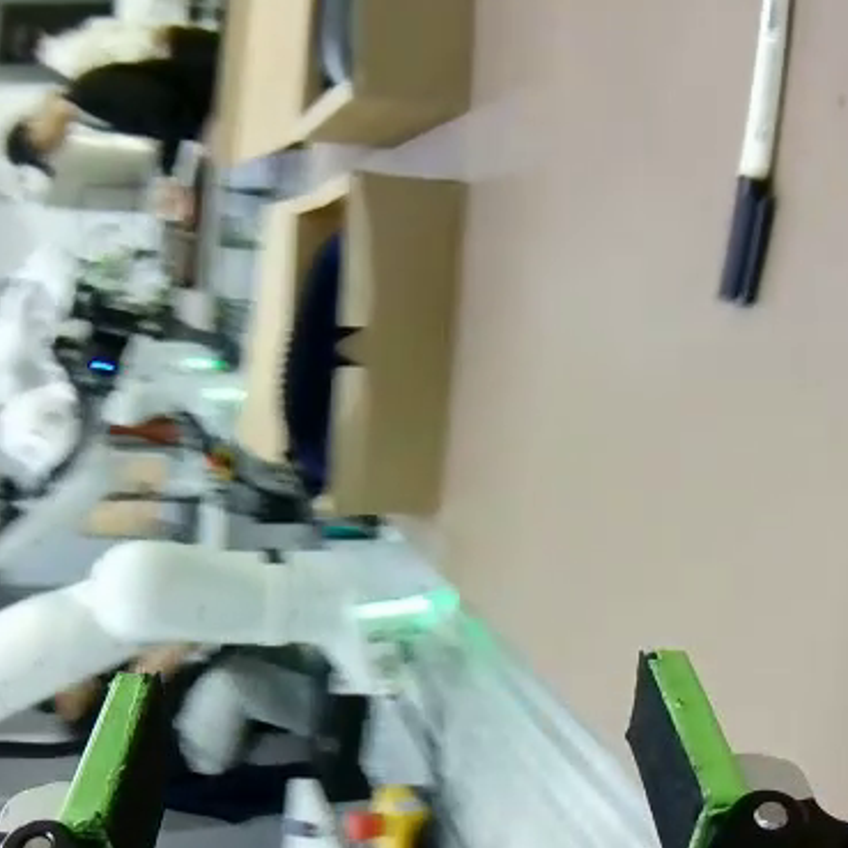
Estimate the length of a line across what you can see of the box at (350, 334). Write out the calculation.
Physical size ≈ 23.3 cm
Edges: (334, 510), (366, 176)
Apparent size = sqrt((366 - 334)^2 + (510 - 176)^2) = 336 px
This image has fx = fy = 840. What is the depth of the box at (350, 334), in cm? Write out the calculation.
Distance from the camera = focal length * physical size / apparent size = 840 * 23.3 / 336 = 58.2 cm
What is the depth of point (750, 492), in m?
0.297
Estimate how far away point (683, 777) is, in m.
0.106
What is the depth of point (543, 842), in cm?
70.6
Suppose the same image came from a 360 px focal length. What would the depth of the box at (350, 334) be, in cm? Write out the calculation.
Distance from the camera = focal length * physical size / apparent size = 360 * 23.3 / 336 = 25.0 cm
